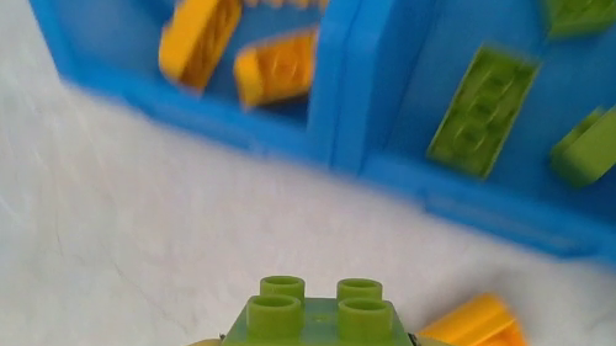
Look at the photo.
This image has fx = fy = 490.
The distance from the camera to the orange-yellow brick at (196,37) is 264 millimetres.
Measured along its longest side, the green brick at (481,116) is about 65 millimetres.
The green brick at (481,116) lies at roughly 242 millimetres from the camera.
Width-wise, the green brick at (481,116) comes in at 31 millimetres.
